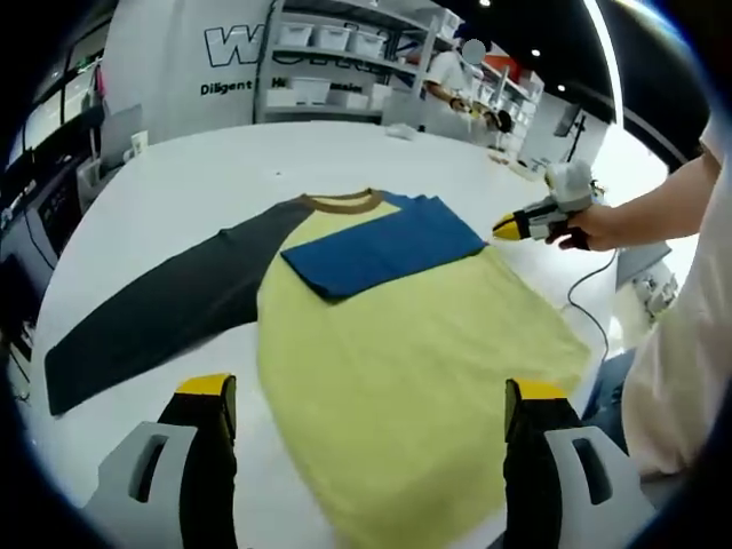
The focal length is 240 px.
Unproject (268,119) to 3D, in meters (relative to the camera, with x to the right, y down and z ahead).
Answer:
(-0.995, -1.496, 1.857)

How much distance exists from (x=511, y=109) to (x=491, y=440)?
4.58 m

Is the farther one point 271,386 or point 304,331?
point 304,331

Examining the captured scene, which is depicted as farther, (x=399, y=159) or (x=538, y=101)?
(x=538, y=101)

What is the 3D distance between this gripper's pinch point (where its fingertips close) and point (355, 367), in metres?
0.07

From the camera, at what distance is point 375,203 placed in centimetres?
38.2

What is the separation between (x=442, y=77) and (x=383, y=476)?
1.68 meters

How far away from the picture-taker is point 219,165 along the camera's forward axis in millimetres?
418

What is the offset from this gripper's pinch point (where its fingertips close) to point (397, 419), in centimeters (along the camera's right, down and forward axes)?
(2.2, 5.8, 3.4)

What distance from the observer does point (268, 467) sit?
112 millimetres

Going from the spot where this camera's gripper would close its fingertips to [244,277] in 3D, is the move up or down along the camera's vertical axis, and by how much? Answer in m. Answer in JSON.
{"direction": "up", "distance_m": 0.047}

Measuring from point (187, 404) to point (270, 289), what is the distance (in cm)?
15.9

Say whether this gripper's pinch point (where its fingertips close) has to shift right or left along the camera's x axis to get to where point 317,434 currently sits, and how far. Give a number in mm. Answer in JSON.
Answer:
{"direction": "left", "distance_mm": 34}

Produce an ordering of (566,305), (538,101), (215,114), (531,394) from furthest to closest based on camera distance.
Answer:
(538,101)
(215,114)
(566,305)
(531,394)

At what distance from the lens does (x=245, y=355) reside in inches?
6.64

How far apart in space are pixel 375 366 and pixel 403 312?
0.07 metres

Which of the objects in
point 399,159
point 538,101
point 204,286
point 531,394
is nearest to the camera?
point 531,394

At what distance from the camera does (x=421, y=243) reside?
326 millimetres

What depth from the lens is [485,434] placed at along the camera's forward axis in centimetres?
15.4

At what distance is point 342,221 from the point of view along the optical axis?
325 mm

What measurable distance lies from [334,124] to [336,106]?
129.6cm

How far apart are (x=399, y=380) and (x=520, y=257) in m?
0.33

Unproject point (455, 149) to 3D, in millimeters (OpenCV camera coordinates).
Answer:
(416, -610, 1028)

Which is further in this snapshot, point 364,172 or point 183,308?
point 364,172

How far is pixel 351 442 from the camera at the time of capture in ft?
0.46

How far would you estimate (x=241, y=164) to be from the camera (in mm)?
433

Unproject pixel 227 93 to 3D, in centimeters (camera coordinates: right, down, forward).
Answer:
(-140.3, -176.2, 155.8)
